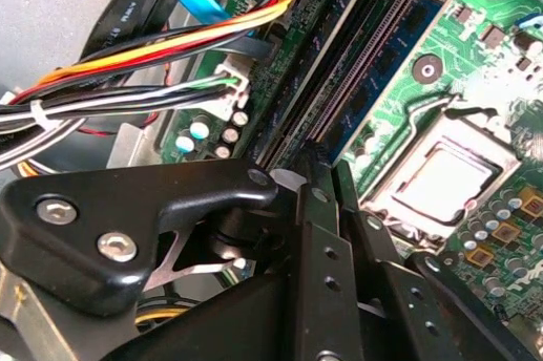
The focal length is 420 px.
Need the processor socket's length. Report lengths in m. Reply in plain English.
Around 0.065 metres, longest side.
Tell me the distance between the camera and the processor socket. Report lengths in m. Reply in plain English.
Somewhere near 0.182 metres.
